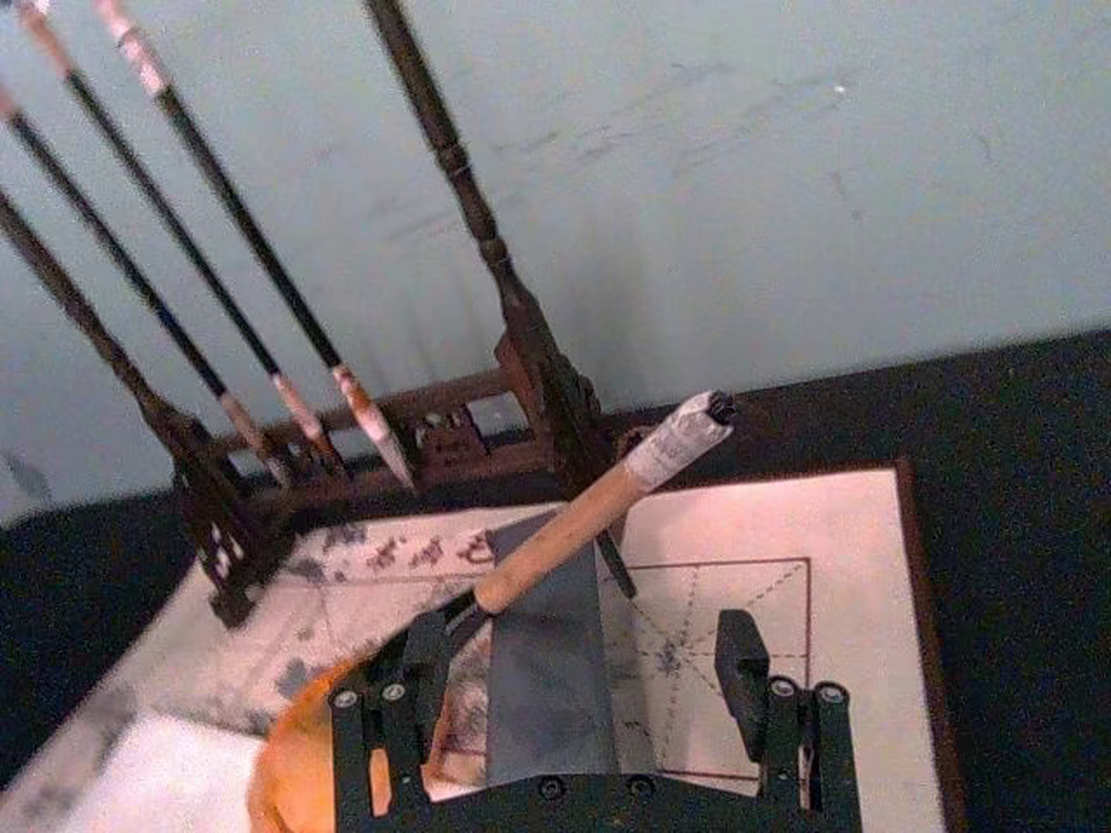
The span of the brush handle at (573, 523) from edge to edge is 0.014 metres.
